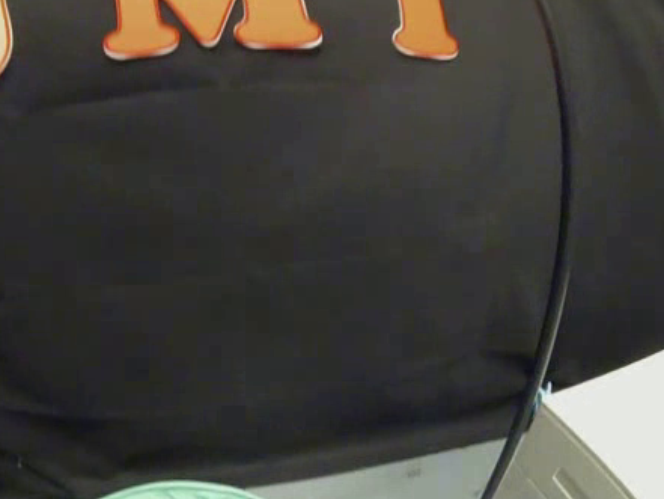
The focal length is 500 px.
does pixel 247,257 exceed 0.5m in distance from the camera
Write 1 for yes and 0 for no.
1

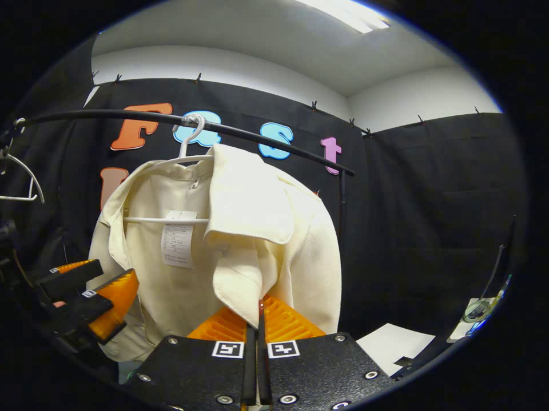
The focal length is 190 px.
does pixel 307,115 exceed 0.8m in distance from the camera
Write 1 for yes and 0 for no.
1

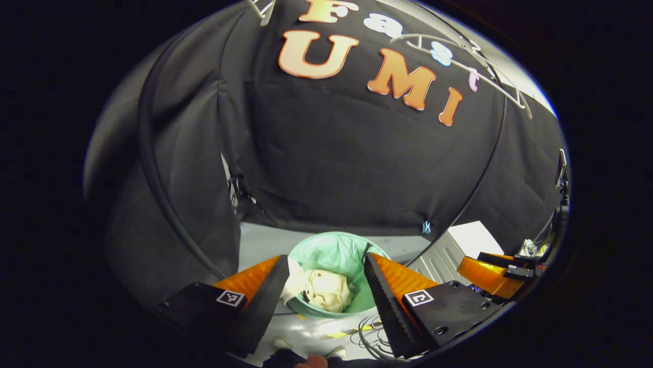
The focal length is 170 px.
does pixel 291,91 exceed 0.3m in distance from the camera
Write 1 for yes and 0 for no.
1

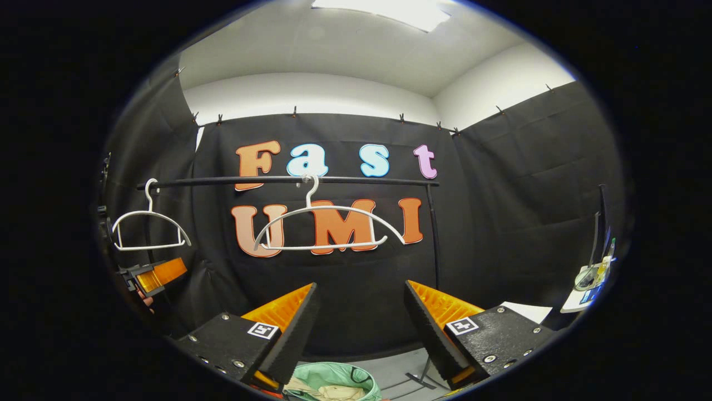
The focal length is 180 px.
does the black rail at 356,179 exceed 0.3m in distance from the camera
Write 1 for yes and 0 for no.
1

